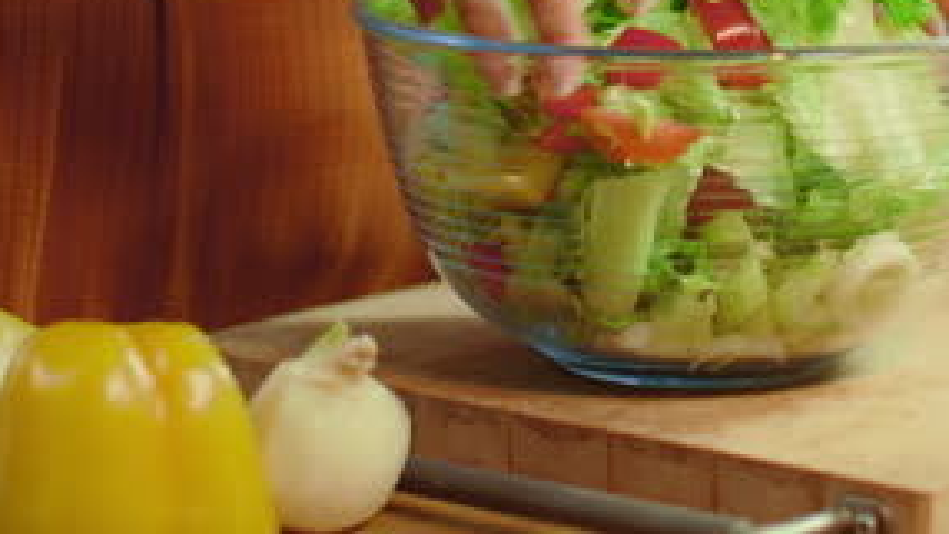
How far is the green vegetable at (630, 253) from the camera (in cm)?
106.6
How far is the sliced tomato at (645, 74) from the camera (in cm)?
104.6
